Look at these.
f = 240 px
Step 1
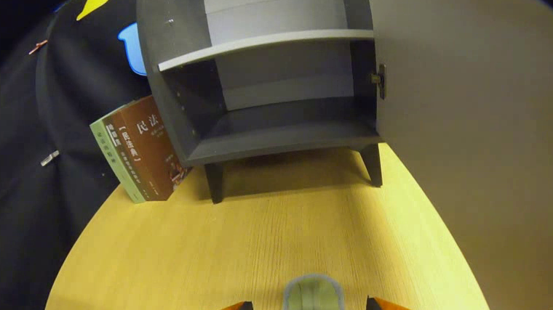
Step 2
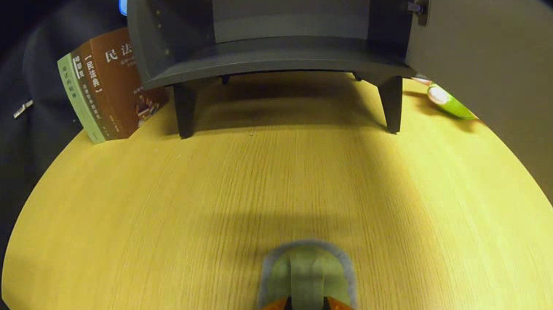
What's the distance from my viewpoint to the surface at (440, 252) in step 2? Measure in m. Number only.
0.168
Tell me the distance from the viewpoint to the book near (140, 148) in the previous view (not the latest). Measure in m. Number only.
0.458
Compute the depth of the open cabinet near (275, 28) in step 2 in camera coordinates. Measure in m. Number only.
0.513
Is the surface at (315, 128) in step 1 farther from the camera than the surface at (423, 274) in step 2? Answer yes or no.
yes
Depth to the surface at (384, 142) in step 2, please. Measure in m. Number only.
0.307
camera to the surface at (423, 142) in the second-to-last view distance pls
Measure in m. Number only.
0.214
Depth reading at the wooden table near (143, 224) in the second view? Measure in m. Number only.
0.237
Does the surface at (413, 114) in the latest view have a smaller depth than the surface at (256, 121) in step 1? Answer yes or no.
yes
